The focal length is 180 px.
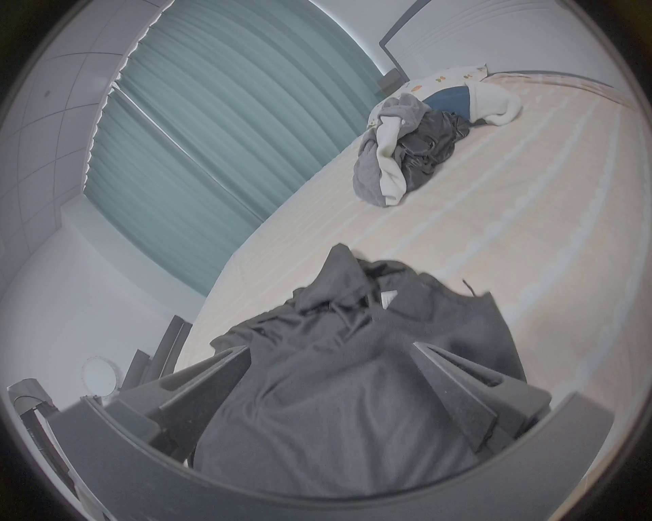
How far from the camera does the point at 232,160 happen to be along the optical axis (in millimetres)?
1339

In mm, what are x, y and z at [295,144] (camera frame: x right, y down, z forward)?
(-253, -989, 1320)

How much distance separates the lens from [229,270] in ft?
3.530

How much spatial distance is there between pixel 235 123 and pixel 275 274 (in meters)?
1.505

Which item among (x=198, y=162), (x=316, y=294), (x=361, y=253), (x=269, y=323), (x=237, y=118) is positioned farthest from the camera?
(x=198, y=162)

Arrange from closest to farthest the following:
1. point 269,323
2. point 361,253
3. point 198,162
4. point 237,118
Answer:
point 361,253
point 269,323
point 237,118
point 198,162

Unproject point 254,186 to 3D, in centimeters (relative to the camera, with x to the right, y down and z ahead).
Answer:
(-66.8, -69.7, 150.9)

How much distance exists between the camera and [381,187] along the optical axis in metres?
0.295

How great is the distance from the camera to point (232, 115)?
110.2 cm

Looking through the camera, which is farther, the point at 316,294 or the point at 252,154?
the point at 252,154

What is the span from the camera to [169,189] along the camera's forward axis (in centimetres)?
138.6

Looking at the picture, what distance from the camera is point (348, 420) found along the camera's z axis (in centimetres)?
12.5

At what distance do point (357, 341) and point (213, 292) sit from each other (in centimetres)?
118.6

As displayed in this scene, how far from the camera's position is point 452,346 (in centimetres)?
11.2

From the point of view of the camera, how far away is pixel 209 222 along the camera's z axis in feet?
5.499

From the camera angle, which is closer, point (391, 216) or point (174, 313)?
point (391, 216)

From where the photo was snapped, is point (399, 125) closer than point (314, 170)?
Yes

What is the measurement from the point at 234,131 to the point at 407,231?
5.510 ft

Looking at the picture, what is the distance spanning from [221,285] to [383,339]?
107.7 cm

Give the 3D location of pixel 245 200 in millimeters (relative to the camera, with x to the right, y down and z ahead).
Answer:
(-784, -585, 1584)

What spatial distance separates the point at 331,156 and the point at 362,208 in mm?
1308

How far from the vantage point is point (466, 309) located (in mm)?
124

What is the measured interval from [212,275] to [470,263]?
259.6 cm
